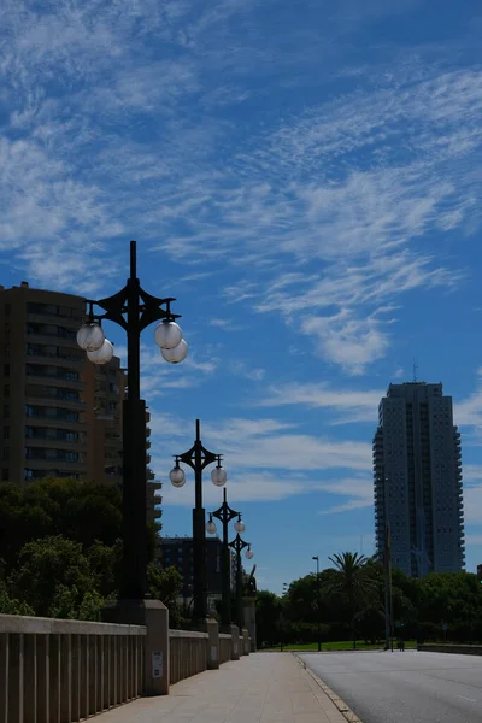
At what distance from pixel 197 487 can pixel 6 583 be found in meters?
29.3

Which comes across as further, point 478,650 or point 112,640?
point 478,650

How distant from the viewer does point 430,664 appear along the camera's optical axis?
44438 mm

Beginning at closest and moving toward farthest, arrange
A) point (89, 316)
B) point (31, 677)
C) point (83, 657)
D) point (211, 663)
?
point (31, 677), point (83, 657), point (89, 316), point (211, 663)

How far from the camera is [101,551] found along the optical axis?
208ft

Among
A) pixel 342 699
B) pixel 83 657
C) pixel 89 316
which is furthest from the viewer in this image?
pixel 342 699

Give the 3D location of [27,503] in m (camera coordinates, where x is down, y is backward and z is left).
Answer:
(9.47, -75.69, 14.30)

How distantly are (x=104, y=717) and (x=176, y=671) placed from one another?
1066cm

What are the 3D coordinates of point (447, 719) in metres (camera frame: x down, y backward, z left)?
(5.11, -16.14, -2.95)

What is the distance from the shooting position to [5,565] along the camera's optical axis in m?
69.0

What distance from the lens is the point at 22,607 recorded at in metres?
36.8

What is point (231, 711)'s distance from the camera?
15.9 meters

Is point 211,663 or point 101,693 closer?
point 101,693

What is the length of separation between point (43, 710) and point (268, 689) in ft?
40.1

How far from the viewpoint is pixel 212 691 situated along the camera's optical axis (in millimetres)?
21578

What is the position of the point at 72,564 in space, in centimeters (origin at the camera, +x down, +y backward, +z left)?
(1033, -5756, 855)

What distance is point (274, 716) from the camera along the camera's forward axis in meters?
15.2

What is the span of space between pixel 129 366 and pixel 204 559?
18.5m

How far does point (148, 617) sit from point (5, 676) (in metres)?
9.28

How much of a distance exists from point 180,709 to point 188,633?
40.3 ft

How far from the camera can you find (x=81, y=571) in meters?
56.8

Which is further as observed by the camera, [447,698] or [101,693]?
[447,698]

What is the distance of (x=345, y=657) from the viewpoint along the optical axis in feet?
220
